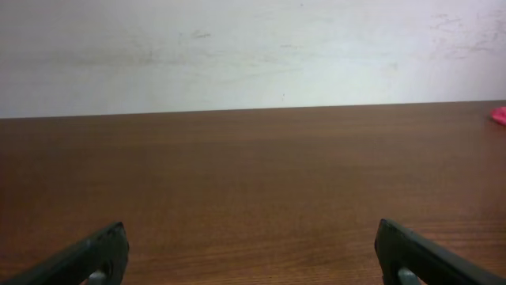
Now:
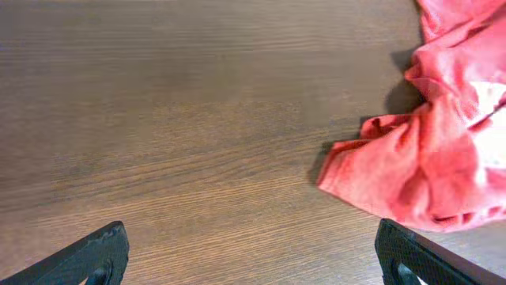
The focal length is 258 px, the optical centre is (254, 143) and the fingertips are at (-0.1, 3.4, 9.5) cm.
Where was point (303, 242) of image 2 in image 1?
out of view
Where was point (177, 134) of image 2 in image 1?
[251, 224]
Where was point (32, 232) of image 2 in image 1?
out of view
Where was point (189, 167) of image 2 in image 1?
[261, 252]
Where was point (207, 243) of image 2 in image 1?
out of view
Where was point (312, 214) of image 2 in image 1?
out of view
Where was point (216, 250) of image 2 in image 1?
out of view
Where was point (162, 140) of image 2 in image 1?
[237, 228]
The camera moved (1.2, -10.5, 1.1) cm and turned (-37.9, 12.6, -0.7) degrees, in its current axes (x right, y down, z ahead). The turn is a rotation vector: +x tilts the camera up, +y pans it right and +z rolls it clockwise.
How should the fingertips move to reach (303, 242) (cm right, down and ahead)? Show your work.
Same point in image 1: out of view, so can't triangulate
Estimated depth ≈ 27.0 cm
Right of the camera ≈ 5.2 cm
Down from the camera ≈ 10.5 cm
From the fingertips = (right, down, depth) - fingertips = (5.2, 10.5, 27.0) - (-0.1, 3.4, 9.5) = (5.3, 7.1, 17.5) cm
Would closing now pinch that exact spot? no
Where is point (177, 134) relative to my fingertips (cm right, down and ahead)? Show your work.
Same point in image 1: (251, 224)
Lens distortion: small
With the camera's turn undone = (251, 224) rotated by (37.9, -12.6, 0.7) degrees = (190, 45)
Shift in y = 45 - 134 = -89 px
Pixels from centre = 45 - 143 = -98 px
Depth = (focal length * move down - pixels from centre * move ahead) / shift = (258 * (-10.5) - (-98) * 1.1) / (-89) = (-2709 - (-107.8)) / (-89) = -2601.2 / (-89) = 29.2 cm
Right of the camera = (x - centre x) * depth / focal length = (177 - 254) * 29.2 / 258 = -8.7 cm
Down from the camera = (y - centre y) * depth / focal length = (134 - 143) * 29.2 / 258 = -1.0 cm
From the fingertips = (right, down, depth) - fingertips = (-8.7, -1.0, 29.2) - (-0.1, 3.4, 9.5) = (-8.6, -4.4, 19.7) cm
Would closing now pinch that exact spot? no
